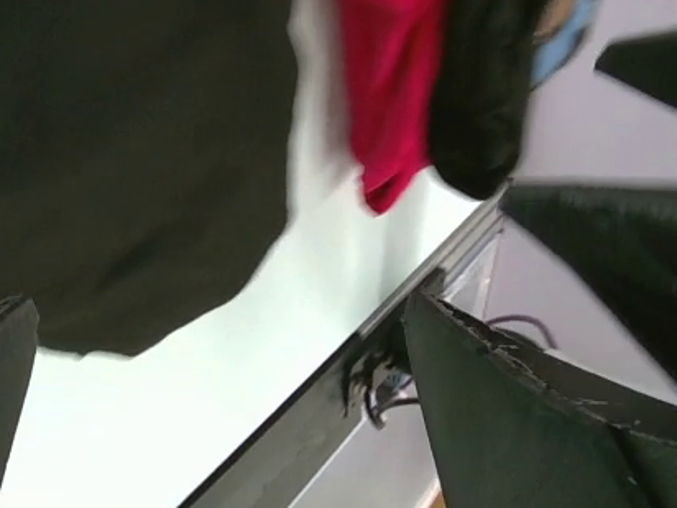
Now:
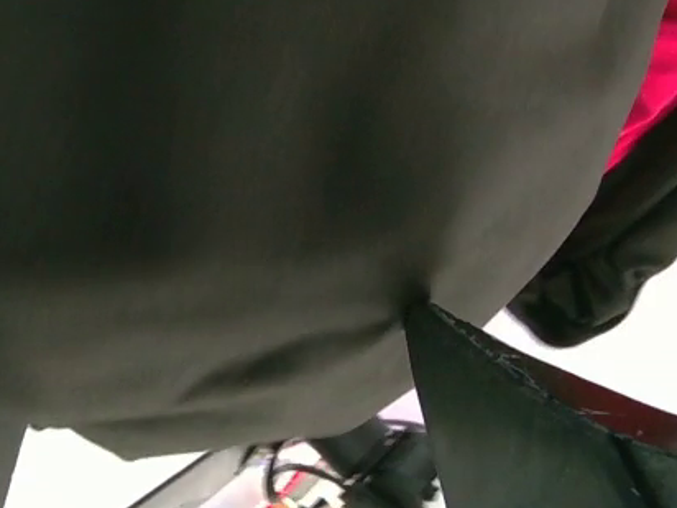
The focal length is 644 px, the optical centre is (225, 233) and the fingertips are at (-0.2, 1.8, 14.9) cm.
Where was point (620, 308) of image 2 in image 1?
[505, 148]
